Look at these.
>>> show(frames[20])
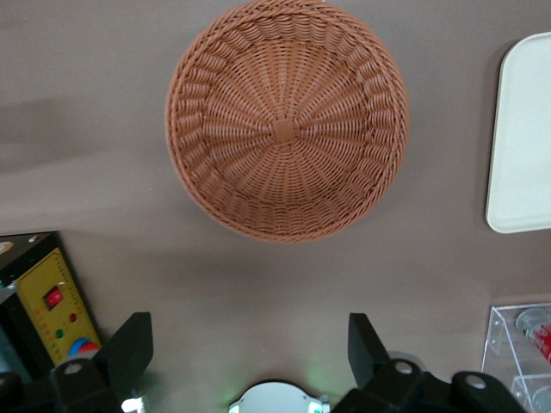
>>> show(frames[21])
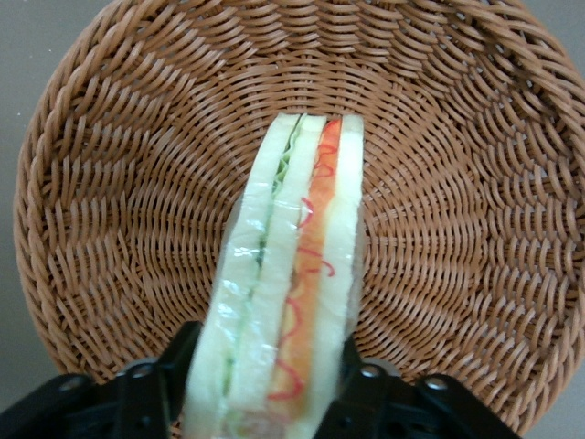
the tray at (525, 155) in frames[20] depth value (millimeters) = 457
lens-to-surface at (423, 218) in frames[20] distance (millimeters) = 503
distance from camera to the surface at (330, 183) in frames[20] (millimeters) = 470
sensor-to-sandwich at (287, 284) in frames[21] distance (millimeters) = 136
